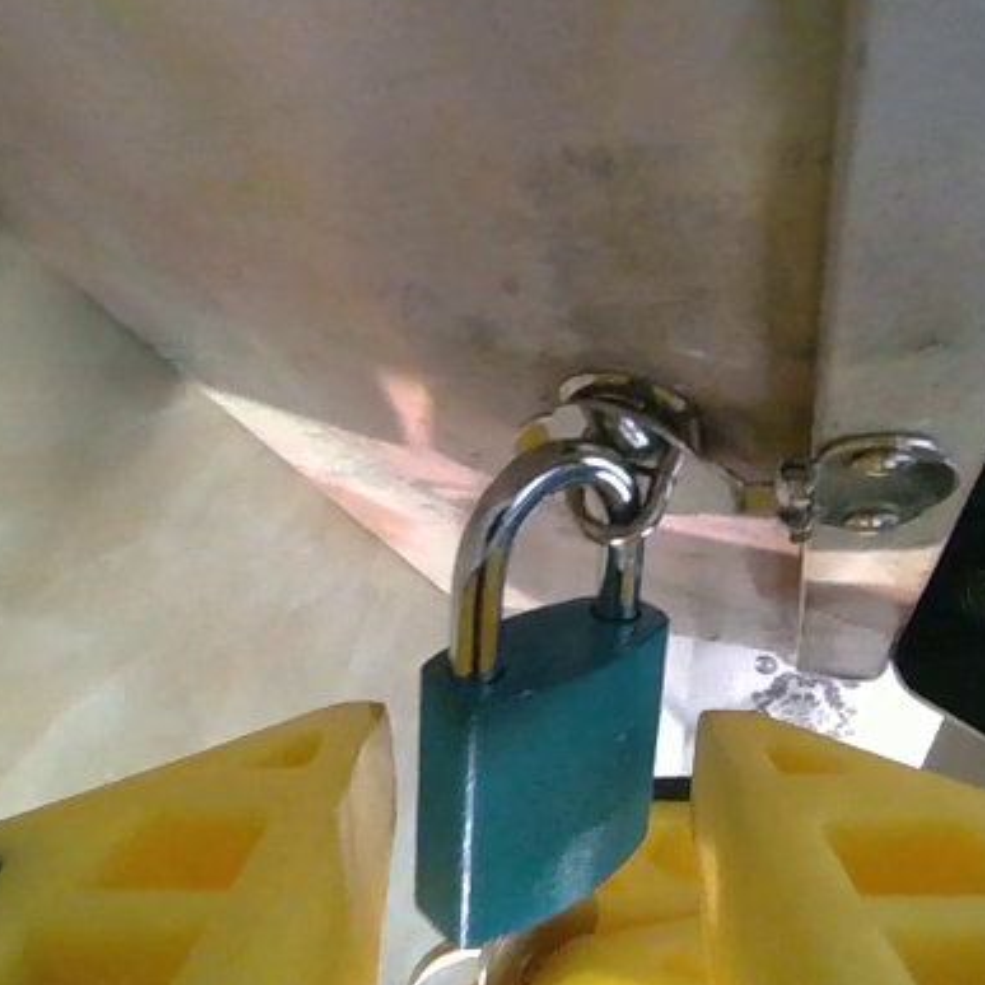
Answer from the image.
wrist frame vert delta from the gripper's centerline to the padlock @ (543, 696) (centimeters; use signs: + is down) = -1.1
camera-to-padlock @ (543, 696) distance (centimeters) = 8.6
